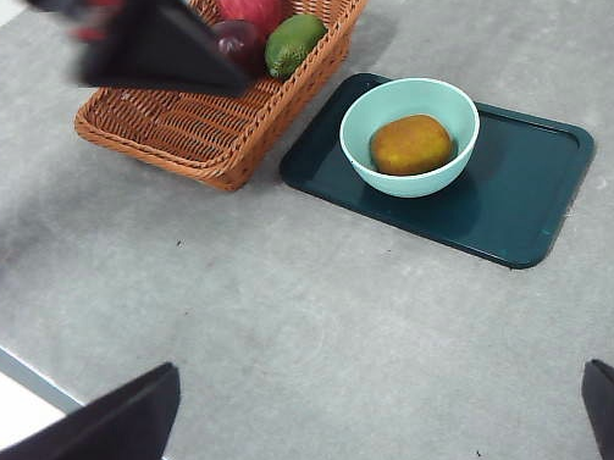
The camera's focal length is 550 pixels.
<question>Not the pixel distance, the real one: how far is the desk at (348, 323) from the teal bowl at (416, 95), in cm?</question>
<answer>about 22.1 cm</answer>
<question>Please tell me the depth of the wicker basket as seen from the camera. (Unit: cm)</question>
<answer>about 58.0 cm</answer>
<question>At what distance from the camera does the green fruit at (294, 42) appear, in cm?</question>
<answer>about 55.7 cm</answer>
